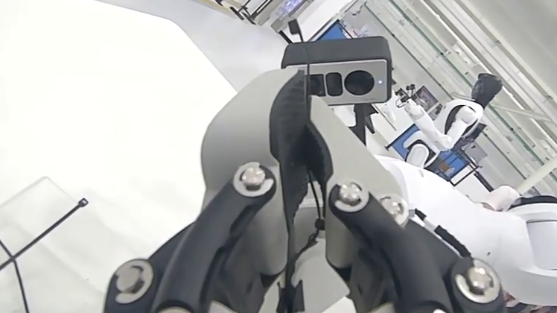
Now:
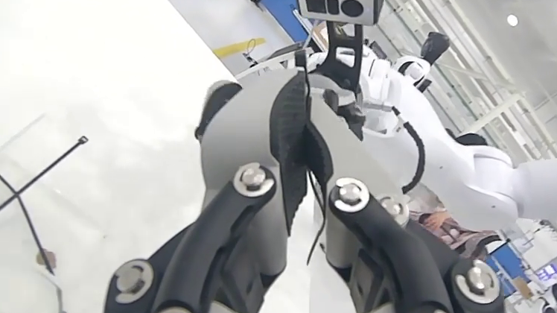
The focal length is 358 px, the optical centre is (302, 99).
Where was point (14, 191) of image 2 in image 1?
[10, 255]
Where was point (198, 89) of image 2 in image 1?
hidden
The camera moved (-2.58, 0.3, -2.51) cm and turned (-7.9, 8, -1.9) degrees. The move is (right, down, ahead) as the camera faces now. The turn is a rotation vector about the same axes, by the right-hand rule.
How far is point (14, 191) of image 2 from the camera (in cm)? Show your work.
Same point in image 1: (10, 255)
Lens distortion: too large to triangulate
Depth ≈ 22.0 cm
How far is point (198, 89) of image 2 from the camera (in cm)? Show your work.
Same point in image 1: hidden, so can't triangulate
Depth ≈ 57.7 cm
